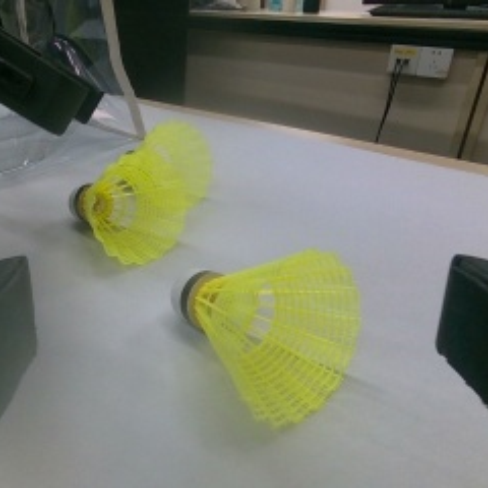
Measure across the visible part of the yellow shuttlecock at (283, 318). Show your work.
Real size ≈ 6.1 cm
Endpoints: (248, 269), (335, 389)
Size in pixels = √((335 - 248)² + (389 - 269)²) = 148 px
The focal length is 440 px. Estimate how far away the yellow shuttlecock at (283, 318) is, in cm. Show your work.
Distance from the camera = focal length × real size / size in pixels = 440 × 6.1 / 148 = 18.1 cm
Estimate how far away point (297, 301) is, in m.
0.189
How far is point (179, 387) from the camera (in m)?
0.180
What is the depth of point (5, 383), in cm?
7.3
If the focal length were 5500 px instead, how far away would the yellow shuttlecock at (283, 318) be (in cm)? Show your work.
Distance from the camera = focal length × real size / size in pixels = 5500 × 6.1 / 148 = 226.7 cm
